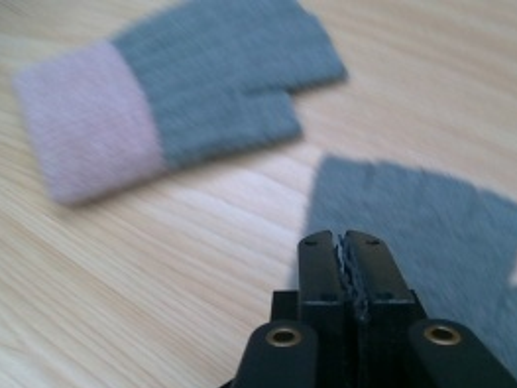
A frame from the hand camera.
The width across the pink cuff at pixel (89, 123) works out to 5.2 cm.
The distance from the camera to the pink cuff at pixel (89, 123) is 19.1 cm.
